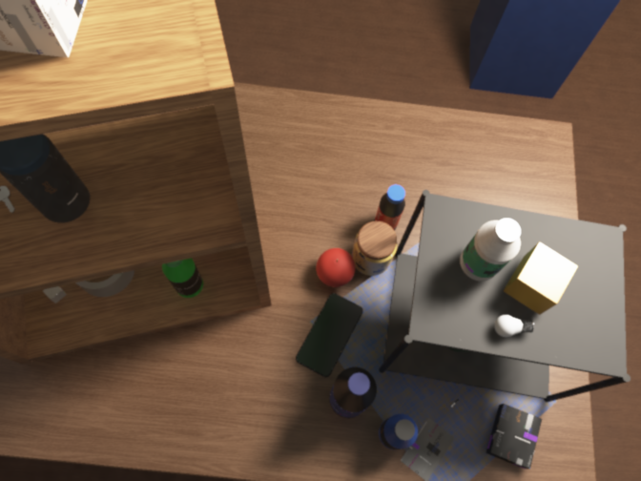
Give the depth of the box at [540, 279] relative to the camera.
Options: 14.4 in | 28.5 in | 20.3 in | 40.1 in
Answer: 28.5 in
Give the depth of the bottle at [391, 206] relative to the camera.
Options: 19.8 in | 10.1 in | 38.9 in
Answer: 38.9 in
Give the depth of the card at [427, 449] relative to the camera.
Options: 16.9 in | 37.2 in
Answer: 37.2 in
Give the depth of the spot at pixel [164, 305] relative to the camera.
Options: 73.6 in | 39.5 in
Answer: 39.5 in
